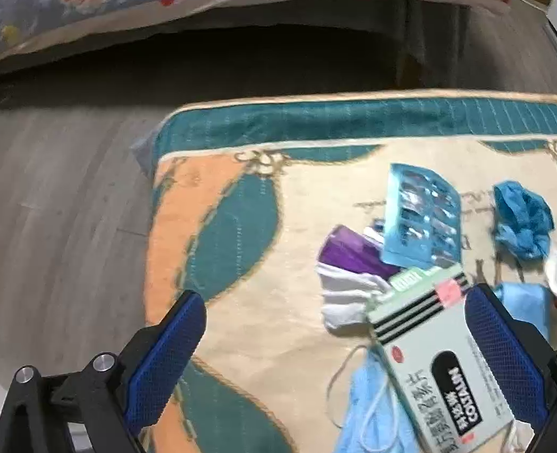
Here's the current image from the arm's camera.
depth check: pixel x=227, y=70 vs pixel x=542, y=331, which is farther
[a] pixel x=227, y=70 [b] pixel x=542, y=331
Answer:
a
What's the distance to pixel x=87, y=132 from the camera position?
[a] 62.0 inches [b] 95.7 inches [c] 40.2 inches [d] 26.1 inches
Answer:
d
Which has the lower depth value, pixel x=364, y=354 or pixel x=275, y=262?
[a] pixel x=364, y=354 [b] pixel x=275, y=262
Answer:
a
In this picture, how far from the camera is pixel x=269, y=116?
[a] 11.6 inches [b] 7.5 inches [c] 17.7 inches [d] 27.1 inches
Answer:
a
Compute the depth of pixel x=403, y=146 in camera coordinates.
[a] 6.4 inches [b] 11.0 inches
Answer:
b
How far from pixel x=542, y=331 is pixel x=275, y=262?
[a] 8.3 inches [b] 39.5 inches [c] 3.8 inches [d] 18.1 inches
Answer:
a
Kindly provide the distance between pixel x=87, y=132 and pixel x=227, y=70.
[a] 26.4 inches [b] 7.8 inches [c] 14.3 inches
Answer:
c
